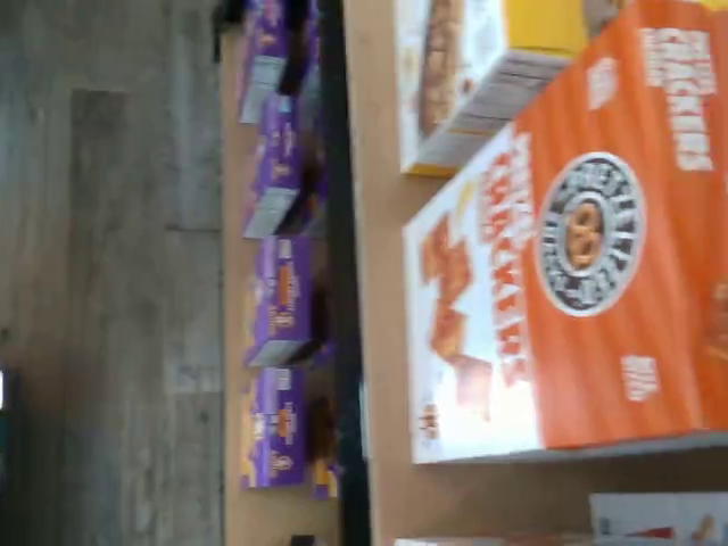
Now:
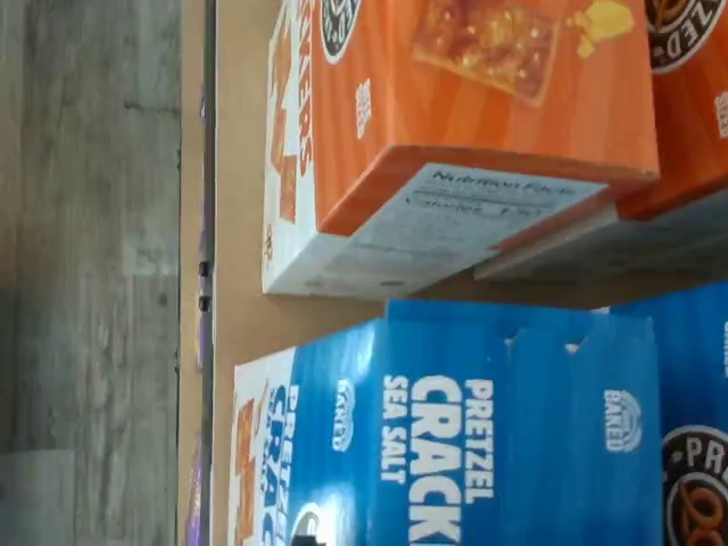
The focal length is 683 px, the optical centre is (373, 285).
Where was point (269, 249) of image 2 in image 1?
[430, 427]
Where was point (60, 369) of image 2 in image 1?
[105, 494]
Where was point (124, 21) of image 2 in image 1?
[164, 149]
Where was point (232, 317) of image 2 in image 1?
[391, 491]
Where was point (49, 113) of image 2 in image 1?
[94, 238]
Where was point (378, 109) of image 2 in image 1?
[672, 390]
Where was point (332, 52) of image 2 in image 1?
[569, 305]
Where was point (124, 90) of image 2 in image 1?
[166, 213]
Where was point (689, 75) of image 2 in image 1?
out of view
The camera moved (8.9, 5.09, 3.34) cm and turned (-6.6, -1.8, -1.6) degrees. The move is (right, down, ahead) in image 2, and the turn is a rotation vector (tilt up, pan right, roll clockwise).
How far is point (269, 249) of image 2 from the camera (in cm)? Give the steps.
In image 1: (430, 427)
Lens distortion: small
Without the rotation = (430, 427) rotated by (6.6, 1.8, 1.6) degrees = (448, 349)
Disparity in x = 448 - 269 = 179 px
Pixels from centre = 448 - 373 = 75 px
Depth = (focal length * move right - pixels from centre * move ahead) / disparity = (683 * 8.9 - 75 * 3.34) / 179 = (6078.7 - 250.5) / 179 = 5828.2 / 179 = 32.6 cm
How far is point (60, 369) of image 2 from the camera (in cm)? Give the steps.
In image 1: (105, 494)
Lens distortion: small
Without the rotation = (105, 494) rotated by (6.6, 1.8, 1.6) degrees = (132, 402)
Disparity in x = 132 - 60 = 72 px
Pixels from centre = 132 - 373 = -241 px
Depth = (focal length * move right - pixels from centre * move ahead) / disparity = (683 * 8.9 - (-241) * 3.34) / 72 = (6078.7 - (-804.94)) / 72 = 6883.64 / 72 = 95.6 cm
